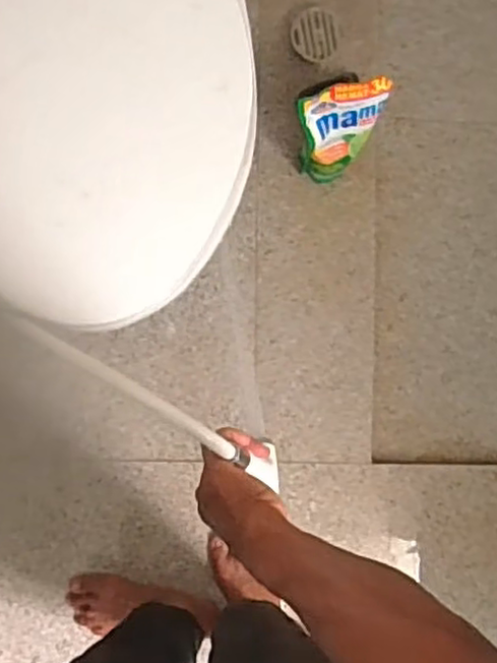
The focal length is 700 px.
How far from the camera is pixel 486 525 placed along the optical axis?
1175 mm

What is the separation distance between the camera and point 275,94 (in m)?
1.221

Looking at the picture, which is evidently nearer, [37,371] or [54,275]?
[54,275]

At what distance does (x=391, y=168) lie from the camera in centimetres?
123.4

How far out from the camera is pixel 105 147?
73.9 centimetres

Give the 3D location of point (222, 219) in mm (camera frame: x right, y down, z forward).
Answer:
(-29, -122, 770)

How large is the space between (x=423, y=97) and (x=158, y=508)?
85.9 cm

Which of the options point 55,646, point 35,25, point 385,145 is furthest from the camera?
point 385,145

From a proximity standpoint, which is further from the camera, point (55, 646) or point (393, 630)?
point (55, 646)

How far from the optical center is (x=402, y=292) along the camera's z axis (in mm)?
1225

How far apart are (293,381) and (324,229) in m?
0.264

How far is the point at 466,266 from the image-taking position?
124.5 centimetres

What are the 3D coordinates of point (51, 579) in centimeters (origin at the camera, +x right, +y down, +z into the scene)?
(-31.3, 39.4, 109.3)

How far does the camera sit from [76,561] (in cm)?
110.1

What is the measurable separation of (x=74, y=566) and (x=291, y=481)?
376 mm

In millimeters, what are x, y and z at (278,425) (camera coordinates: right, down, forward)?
(50, 157, 1160)

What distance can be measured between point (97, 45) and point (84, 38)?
0.014 metres

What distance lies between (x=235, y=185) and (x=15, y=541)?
0.683 meters

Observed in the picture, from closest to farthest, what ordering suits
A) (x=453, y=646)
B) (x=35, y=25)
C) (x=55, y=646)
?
(x=453, y=646)
(x=35, y=25)
(x=55, y=646)

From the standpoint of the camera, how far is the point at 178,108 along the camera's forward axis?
746mm

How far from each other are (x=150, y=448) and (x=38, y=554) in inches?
9.51

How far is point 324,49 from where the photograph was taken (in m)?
1.196
